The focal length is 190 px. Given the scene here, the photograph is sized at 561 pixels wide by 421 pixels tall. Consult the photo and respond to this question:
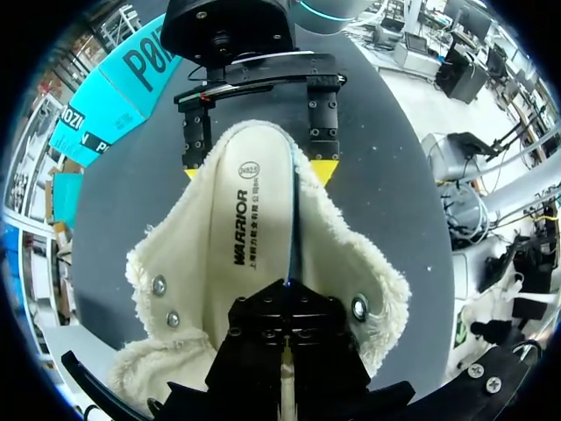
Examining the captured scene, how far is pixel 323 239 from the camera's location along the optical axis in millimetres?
93

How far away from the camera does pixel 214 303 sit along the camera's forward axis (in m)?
0.107

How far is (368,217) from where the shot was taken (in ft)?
0.480

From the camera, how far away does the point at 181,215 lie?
0.287 feet

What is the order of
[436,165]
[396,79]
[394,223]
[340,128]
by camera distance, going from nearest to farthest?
[394,223] < [340,128] < [436,165] < [396,79]

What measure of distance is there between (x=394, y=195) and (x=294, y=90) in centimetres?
16.4

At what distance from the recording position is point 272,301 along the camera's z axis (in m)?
0.084

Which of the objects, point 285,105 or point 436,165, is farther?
point 436,165

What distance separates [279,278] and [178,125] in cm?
23.1

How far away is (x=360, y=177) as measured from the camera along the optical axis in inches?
6.10

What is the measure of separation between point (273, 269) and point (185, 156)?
113 millimetres

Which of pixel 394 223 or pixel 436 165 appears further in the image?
pixel 436 165

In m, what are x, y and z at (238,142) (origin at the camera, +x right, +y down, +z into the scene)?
(-0.035, -0.054, 0.127)

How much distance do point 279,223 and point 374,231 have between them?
0.084m

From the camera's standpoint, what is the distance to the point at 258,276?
11.2 cm

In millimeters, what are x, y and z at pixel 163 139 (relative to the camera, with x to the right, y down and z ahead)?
(-167, -105, 198)

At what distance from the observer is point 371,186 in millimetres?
152

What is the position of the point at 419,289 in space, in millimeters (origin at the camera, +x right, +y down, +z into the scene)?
(121, 67, 126)

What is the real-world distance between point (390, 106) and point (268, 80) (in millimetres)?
163

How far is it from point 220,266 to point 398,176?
0.171 meters

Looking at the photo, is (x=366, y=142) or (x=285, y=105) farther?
(x=285, y=105)

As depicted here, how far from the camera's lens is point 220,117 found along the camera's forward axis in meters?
0.191

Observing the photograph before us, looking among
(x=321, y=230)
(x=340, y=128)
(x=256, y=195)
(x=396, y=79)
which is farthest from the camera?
(x=396, y=79)
